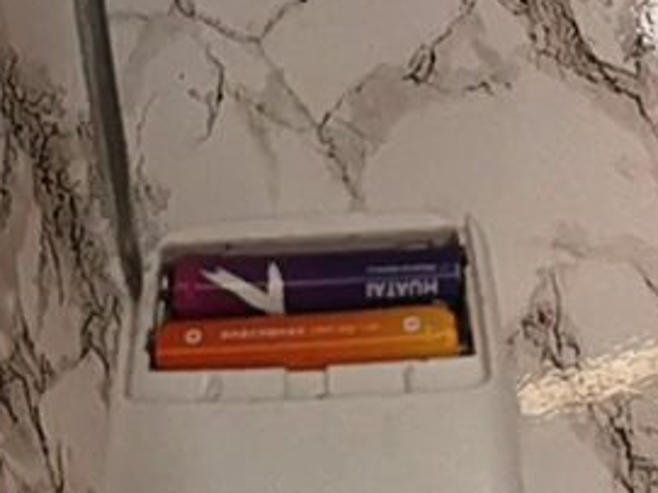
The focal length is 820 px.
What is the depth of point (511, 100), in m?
0.248
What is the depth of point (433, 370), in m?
0.105
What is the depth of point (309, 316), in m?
0.116
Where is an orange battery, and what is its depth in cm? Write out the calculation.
Location: (411, 333)
Endpoints: (156, 351), (456, 332)
Size in the image = sqrt((456 - 156)^2 + (351 - 332)^2) = 301 px
Real size: about 4.2 cm
Distance from the camera = focal length * real size / size in the image = 820 * 4.2 / 301 = 11.4 cm
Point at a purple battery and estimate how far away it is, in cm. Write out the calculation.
Location: (212, 285)
Endpoints: (172, 287), (461, 279)
Size in the image = sqrt((461 - 172)^2 + (287 - 279)^2) = 289 px
Real size: about 4.3 cm
Distance from the camera = focal length * real size / size in the image = 820 * 4.3 / 289 = 12.2 cm
